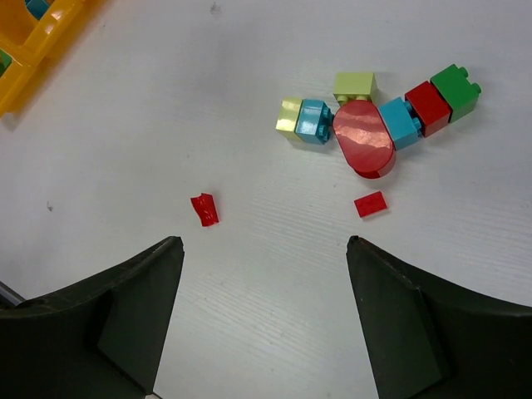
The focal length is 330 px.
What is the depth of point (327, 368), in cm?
28.4
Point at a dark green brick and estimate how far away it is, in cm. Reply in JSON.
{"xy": [460, 93], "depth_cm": 23.8}
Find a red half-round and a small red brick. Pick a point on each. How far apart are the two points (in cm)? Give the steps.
Red half-round: at (366, 145), depth ≈ 26.2 cm
Small red brick: at (370, 204), depth ≈ 27.8 cm
Offset across the image ≈ 4.8 cm
Depth offset = 27.8 − 26.2 = 1.6 cm
Total distance = √(offset across the image² + depth offset²) = √(4.8² + 1.6²) = 5.1 cm
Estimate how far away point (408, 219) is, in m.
0.271
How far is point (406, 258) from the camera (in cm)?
26.8
